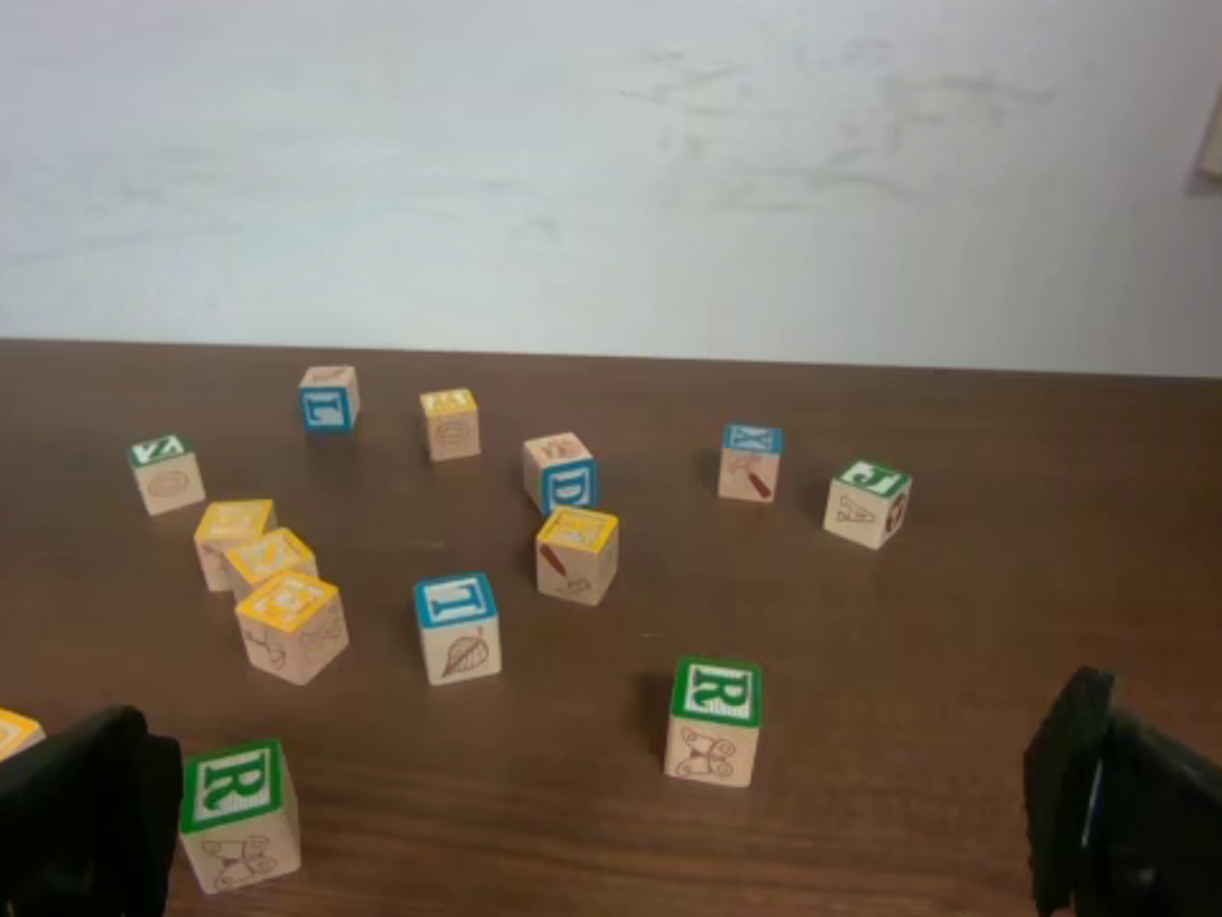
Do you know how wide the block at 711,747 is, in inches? Roughly 1.2 inches.
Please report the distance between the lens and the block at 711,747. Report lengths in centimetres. Roughly 28.5 centimetres.
